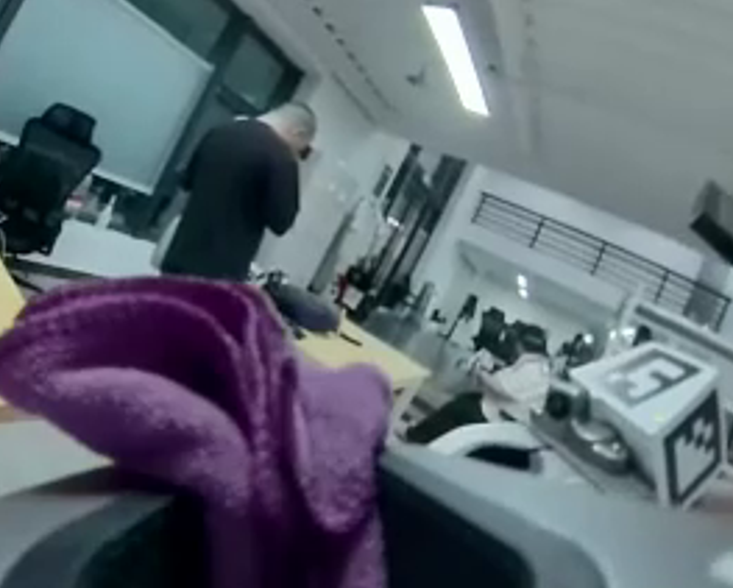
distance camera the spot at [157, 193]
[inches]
Roughly 121.5 inches from the viewpoint.
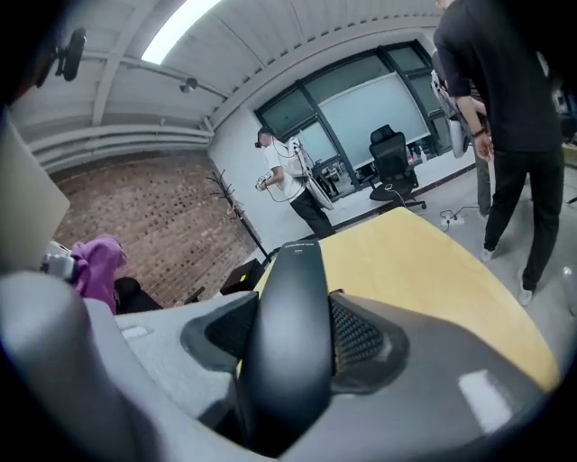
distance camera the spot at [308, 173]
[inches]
Roughly 49.1 inches from the viewpoint.
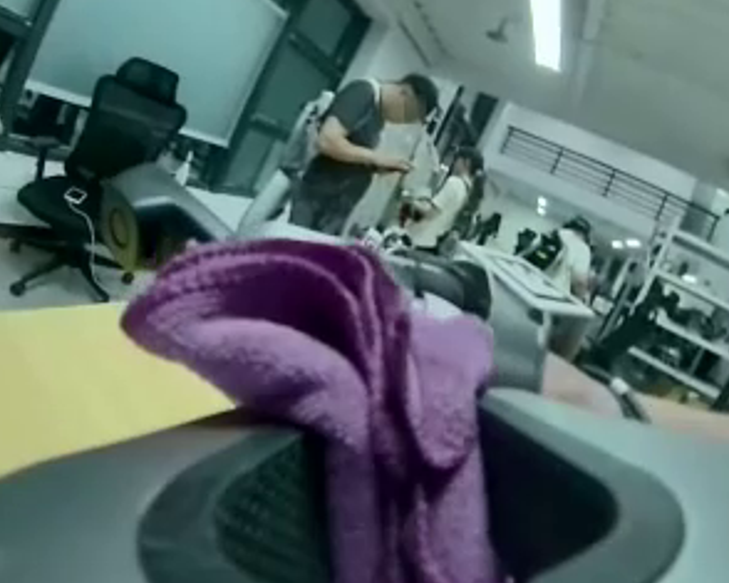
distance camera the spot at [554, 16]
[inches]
Roughly 64.2 inches from the viewpoint.
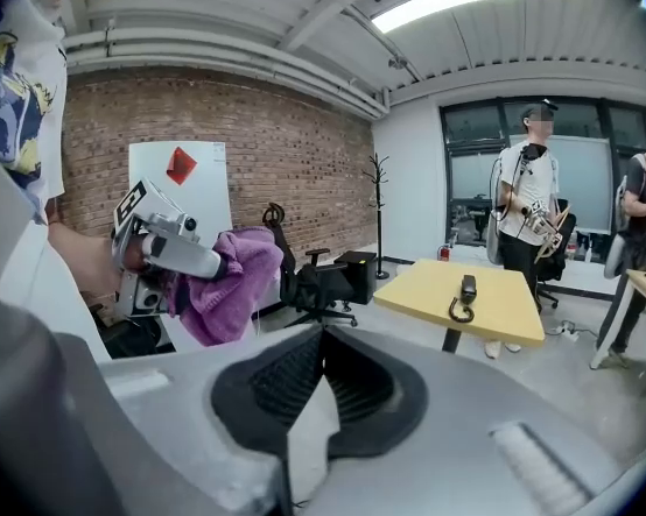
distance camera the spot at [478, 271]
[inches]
Roughly 28.8 inches from the viewpoint.
